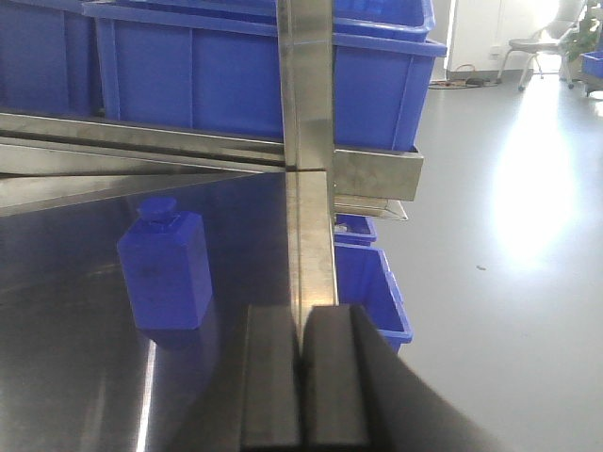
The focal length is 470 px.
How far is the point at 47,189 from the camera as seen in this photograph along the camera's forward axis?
60.1 cm

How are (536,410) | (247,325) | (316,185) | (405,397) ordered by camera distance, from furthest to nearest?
(536,410), (316,185), (247,325), (405,397)

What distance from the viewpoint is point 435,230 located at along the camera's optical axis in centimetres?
202.2

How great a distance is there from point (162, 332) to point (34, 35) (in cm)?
53.9

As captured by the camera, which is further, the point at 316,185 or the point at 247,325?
the point at 316,185

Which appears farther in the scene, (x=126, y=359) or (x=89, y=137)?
(x=89, y=137)

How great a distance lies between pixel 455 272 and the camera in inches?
67.63

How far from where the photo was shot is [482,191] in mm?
2368

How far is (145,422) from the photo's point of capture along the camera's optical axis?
255 mm

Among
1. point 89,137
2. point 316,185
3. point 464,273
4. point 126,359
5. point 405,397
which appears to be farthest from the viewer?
point 464,273

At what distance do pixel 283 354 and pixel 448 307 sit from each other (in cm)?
155.1

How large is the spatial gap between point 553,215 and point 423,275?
81.1 centimetres

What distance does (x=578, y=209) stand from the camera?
2.134 m

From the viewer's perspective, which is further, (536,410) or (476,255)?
(476,255)

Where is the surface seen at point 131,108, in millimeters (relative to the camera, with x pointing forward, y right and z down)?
(644, -235, -140)

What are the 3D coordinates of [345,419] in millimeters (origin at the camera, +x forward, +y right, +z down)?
(80, 7, 36)

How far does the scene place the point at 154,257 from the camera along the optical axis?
301 mm

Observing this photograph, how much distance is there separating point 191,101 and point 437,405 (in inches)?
24.20

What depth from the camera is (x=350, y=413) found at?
8.2 centimetres

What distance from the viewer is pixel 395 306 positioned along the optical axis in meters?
1.039

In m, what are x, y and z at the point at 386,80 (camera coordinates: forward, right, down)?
(0.622, 0.112, -0.173)

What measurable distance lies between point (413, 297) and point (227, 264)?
1.310m

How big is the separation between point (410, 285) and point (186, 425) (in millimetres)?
1662
